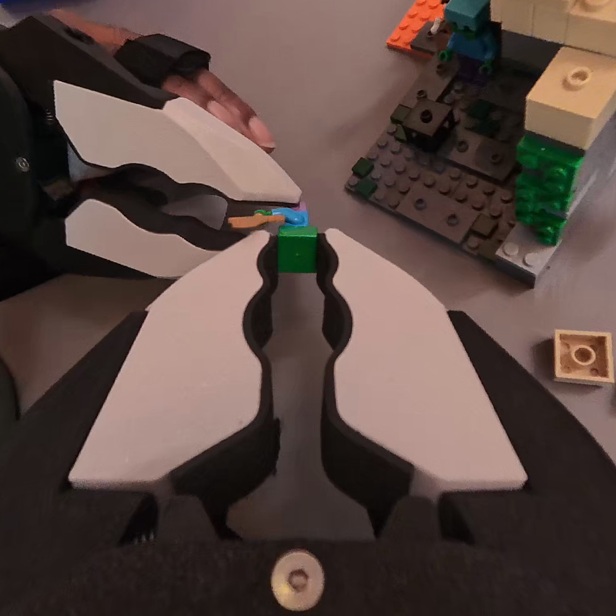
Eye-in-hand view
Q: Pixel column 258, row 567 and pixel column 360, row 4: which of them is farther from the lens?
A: pixel column 360, row 4
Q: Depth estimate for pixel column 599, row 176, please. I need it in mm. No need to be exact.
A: 146 millimeters
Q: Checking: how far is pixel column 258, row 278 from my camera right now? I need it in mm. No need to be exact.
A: 105 millimeters
